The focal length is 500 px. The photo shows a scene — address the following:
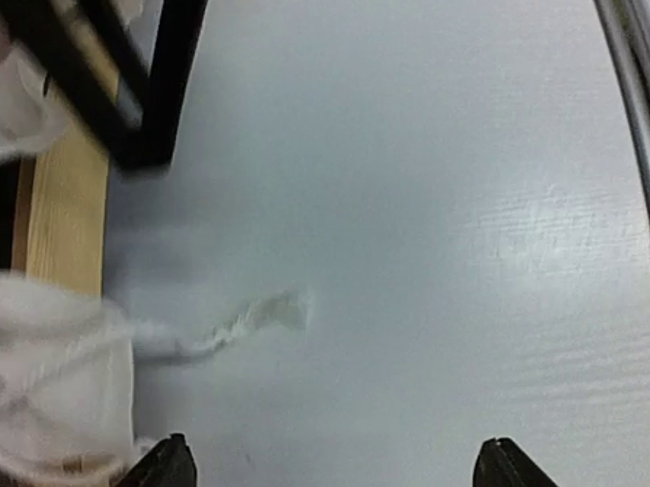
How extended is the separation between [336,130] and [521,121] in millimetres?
99

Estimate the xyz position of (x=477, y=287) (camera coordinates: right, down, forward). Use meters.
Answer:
(0.074, 0.022, 0.233)

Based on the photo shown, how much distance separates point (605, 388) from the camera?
213 mm

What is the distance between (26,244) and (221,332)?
11.6cm

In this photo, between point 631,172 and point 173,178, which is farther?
point 173,178

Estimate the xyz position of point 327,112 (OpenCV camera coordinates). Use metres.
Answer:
(0.001, -0.070, 0.261)

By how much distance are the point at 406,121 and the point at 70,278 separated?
180 millimetres

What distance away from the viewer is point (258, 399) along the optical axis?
0.24m

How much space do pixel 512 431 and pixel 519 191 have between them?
12.0 centimetres

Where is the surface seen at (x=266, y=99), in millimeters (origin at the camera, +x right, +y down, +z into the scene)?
(-33, -80, 268)

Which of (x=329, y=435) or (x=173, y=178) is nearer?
(x=329, y=435)

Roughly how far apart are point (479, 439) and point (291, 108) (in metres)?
0.20

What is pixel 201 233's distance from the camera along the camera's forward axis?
0.26 m

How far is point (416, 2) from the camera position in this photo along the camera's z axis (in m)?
0.26

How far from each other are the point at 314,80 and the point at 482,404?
0.19m

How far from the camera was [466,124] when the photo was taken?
24.6cm

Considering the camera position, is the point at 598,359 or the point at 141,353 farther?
the point at 141,353

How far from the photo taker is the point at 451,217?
0.24 m

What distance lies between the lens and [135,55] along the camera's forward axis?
169mm

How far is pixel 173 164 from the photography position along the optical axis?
0.894 ft

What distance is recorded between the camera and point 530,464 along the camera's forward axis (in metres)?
0.08
